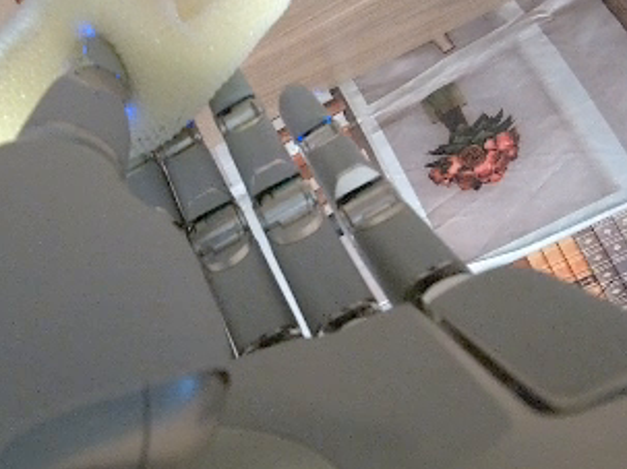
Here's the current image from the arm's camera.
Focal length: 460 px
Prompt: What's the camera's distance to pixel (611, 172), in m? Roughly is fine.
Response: 0.54

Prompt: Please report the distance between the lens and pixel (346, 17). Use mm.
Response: 425

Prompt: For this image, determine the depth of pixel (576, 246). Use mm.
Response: 536

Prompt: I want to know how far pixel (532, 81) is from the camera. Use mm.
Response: 552

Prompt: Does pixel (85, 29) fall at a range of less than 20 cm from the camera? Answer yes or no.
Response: yes

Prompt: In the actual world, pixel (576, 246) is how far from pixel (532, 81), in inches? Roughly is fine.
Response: 7

